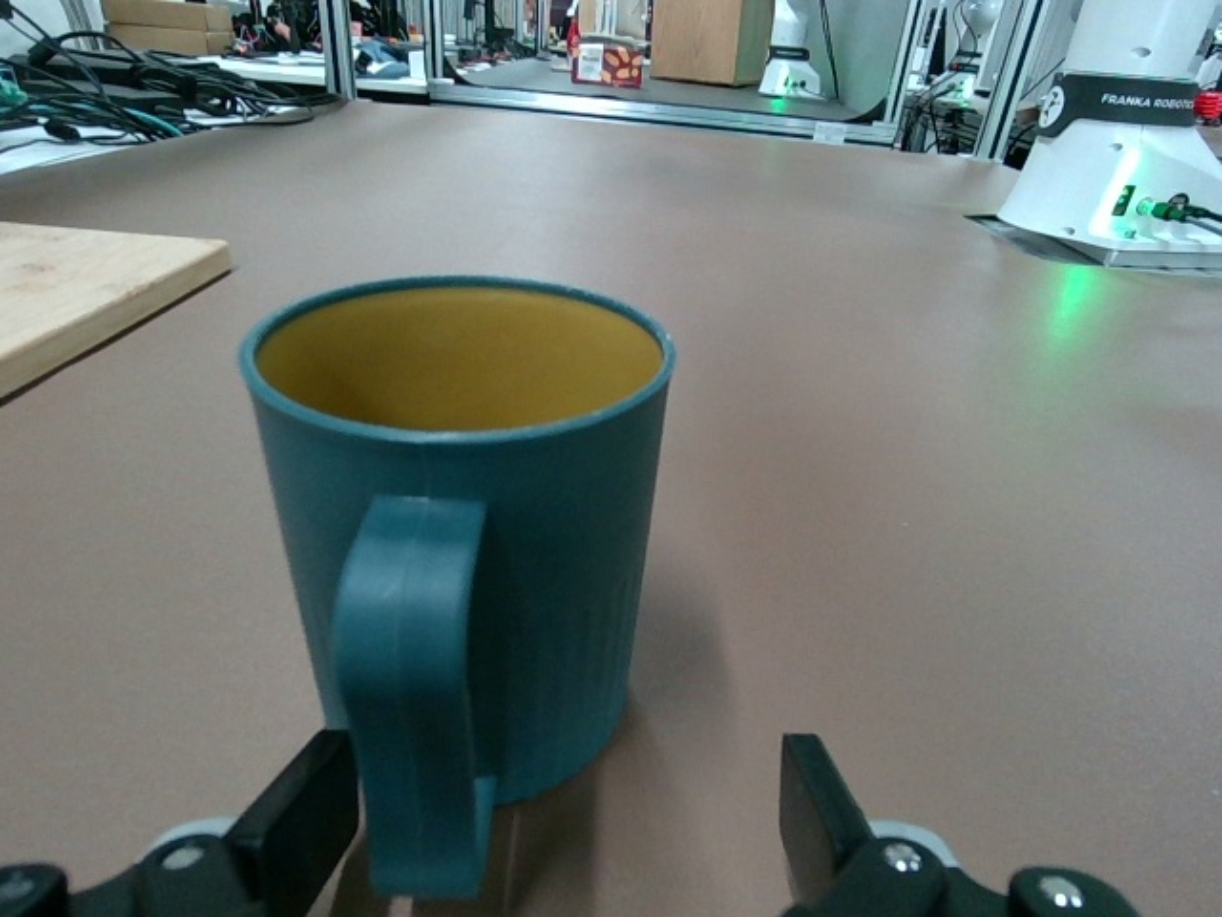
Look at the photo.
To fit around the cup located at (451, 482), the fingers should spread 6.7 cm.
